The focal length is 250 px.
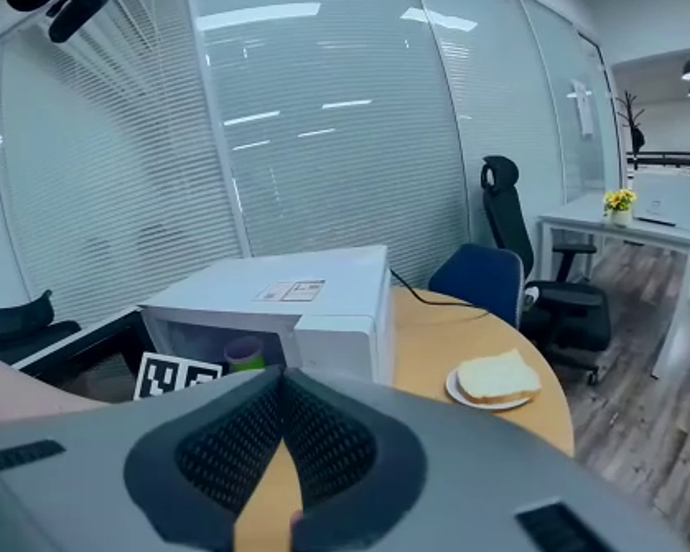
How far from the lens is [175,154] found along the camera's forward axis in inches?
28.22

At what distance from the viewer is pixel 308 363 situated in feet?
0.89

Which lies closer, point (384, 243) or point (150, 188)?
point (150, 188)

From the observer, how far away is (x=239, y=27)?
0.65m

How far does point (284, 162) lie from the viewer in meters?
0.89

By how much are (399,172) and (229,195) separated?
2.470 ft

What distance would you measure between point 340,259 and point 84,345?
492mm

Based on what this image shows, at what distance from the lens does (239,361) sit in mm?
420

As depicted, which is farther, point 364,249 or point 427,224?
point 427,224

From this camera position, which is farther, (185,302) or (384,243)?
(384,243)

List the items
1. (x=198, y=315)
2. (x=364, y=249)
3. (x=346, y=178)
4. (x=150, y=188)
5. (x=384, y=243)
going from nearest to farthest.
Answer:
(x=198, y=315) → (x=364, y=249) → (x=150, y=188) → (x=346, y=178) → (x=384, y=243)

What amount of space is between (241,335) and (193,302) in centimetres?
13.3

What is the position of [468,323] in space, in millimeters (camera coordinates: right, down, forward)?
(349, 137, 703)

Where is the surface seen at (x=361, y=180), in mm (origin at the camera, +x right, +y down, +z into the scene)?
(82, -404, 1028)

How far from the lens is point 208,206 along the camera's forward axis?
0.82 metres

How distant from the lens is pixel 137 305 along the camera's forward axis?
14.75 inches

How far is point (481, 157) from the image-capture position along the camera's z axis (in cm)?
125.5

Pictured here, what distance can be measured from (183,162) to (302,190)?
490 millimetres

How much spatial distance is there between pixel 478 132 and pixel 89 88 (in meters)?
1.91

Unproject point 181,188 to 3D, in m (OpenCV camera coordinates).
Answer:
(-0.613, -0.330, 0.766)

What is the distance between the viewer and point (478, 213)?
1335mm

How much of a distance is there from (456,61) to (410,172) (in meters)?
0.73

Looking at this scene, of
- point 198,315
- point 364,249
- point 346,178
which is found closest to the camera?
point 198,315
